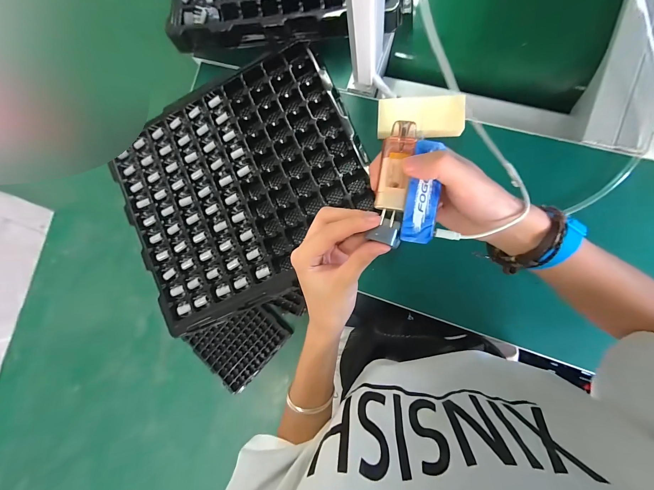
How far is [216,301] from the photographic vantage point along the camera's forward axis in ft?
1.440

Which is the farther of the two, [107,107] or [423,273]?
[107,107]

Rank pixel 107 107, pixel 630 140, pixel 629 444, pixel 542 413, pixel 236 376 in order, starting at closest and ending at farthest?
pixel 629 444 → pixel 542 413 → pixel 630 140 → pixel 236 376 → pixel 107 107

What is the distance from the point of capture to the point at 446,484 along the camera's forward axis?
0.671 feet

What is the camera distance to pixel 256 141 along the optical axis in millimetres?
450

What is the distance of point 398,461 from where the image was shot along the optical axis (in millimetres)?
234

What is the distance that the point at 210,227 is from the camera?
446 mm

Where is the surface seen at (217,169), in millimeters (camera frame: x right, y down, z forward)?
(-180, -124, 458)

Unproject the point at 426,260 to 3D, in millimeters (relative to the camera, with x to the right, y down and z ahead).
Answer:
(154, 24, 431)

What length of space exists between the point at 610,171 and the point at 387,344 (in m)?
0.392

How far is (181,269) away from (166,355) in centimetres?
109.5

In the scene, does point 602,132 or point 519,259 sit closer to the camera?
point 519,259

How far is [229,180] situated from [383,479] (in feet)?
1.387

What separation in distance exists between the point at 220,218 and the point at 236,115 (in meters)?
0.169

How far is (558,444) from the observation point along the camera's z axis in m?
0.228

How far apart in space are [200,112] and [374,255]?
0.414 meters

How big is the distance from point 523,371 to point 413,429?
17.5cm

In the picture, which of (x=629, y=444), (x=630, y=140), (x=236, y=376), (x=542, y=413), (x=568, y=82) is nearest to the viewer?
(x=629, y=444)

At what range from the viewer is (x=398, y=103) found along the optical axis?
0.406 m

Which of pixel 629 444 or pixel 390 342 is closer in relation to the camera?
pixel 629 444

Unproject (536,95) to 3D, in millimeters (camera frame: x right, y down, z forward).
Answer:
(356, -255, 475)

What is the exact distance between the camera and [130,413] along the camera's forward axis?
1.387 m

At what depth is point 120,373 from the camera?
1.340m
